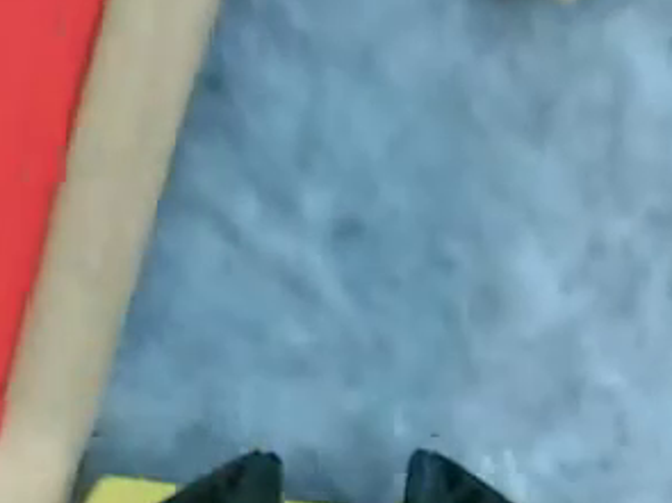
From this vantage point, how far off is the point at <347, 130> (m)? Just the number. 0.111
Work out how far the point at <468, 137> is from the camera's viewpoint. I need it in m. Just the number. 0.111
how far apart the point at <347, 130> and the point at <443, 135>
I need it in m. Just the number. 0.010
From this vantage point, how far off is the point at <331, 167> (m)? Just the number. 0.112
What's the depth of the point at <443, 135> in this frame (m)? Just the number. 0.111
How far is it from the point at <331, 167> over to the point at <468, 137> (m)? Just the number. 0.015
